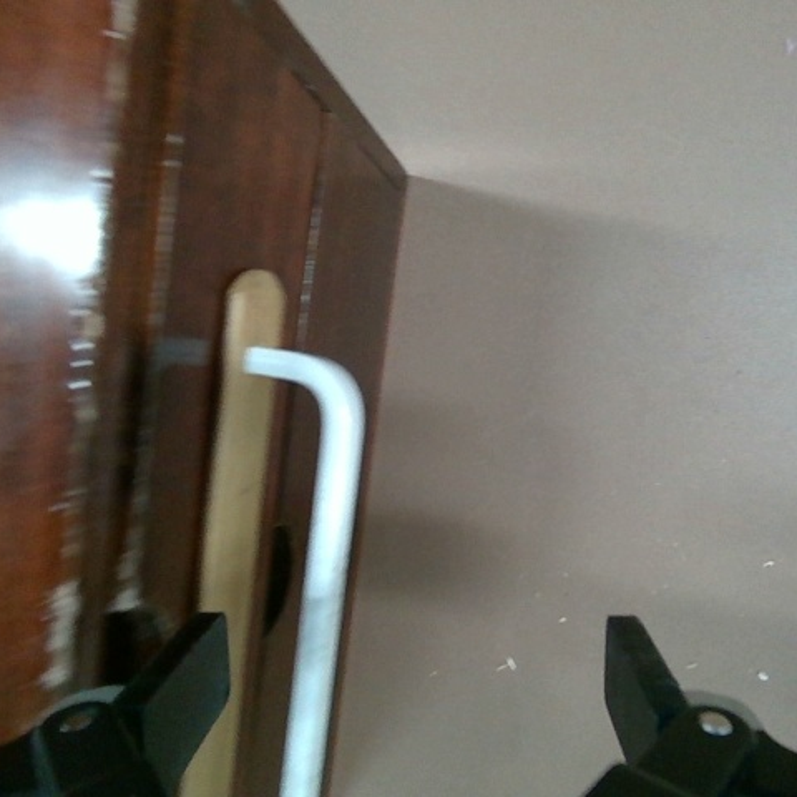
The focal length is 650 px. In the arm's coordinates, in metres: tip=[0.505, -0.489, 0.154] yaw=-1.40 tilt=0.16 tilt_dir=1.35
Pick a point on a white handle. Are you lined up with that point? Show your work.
White handle: pixel (324, 377)
Where the gripper would land: (485, 521)
Gap right in the image ≈ -0.018 m
Gap up in the image ≈ 0.070 m
Image right, in the arm's axes = (cos(yaw), sin(yaw)) = (cos(-1.40), sin(-1.40)) = (0.170, -0.985)
Image up, in the arm's axes = (-sin(yaw), cos(yaw)) = (0.985, 0.170)
Move = gap right × image right + gap up × image up = -0.018 × (0.170, -0.985) + 0.070 × (0.985, 0.170) = (0.066, 0.030) m
Target = tip + move = (0.505, -0.489) + (0.066, 0.030) = (0.571, -0.459) m
Length of the move = √(0.066² + 0.030²) = 0.072 m
Lined up (within 0.02 m)? 0.072 ≥ 0.02, so no
